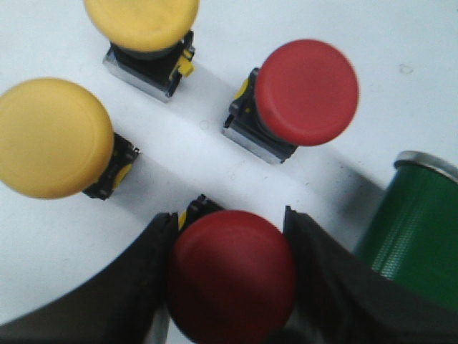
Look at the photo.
- the red button located at 305,87 span across: 4 cm
- the red button located at 305,87 distance to camera: 13 cm
